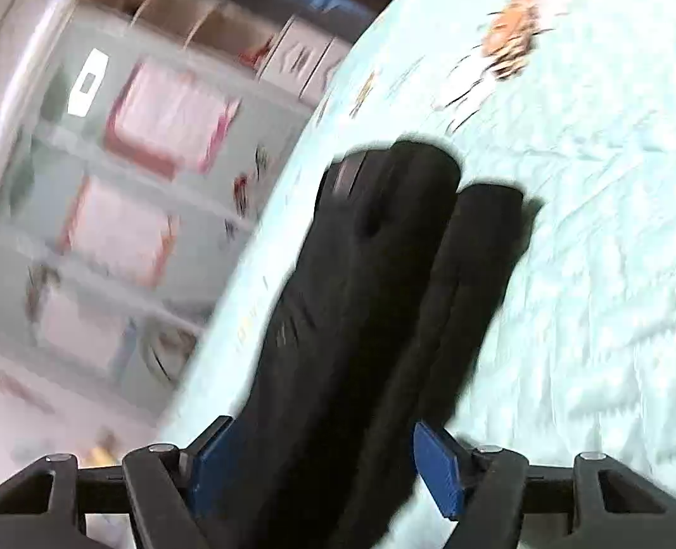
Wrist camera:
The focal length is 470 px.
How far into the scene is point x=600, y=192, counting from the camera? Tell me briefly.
0.5 feet or so.
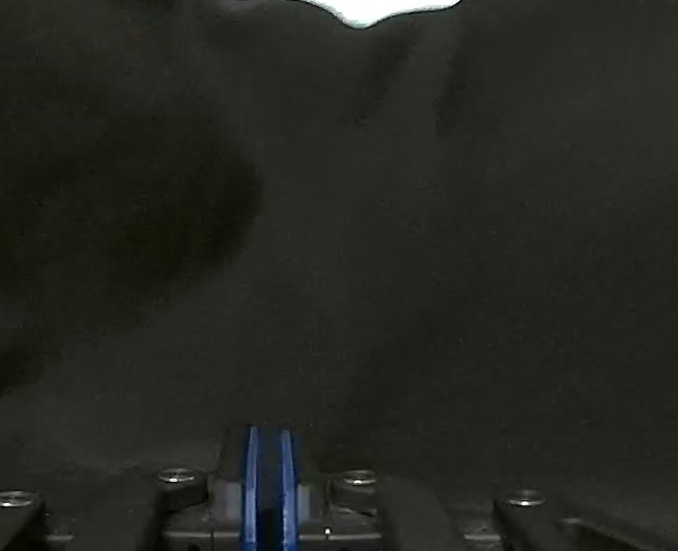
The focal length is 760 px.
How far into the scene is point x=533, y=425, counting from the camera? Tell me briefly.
0.4 feet or so.
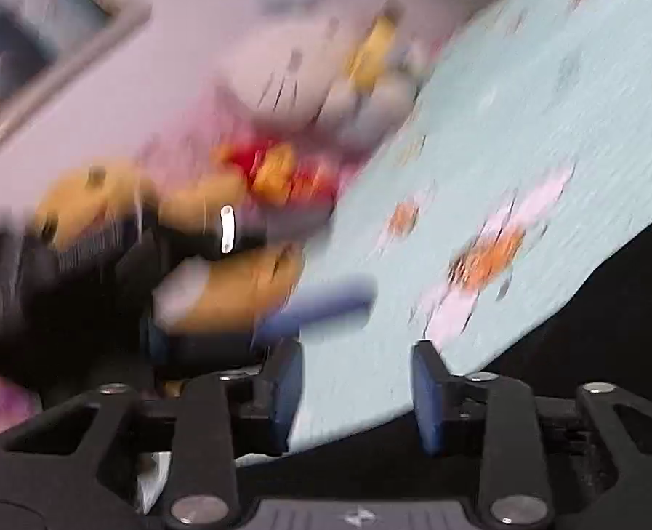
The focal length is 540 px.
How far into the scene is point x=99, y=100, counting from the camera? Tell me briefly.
5.6 feet or so.
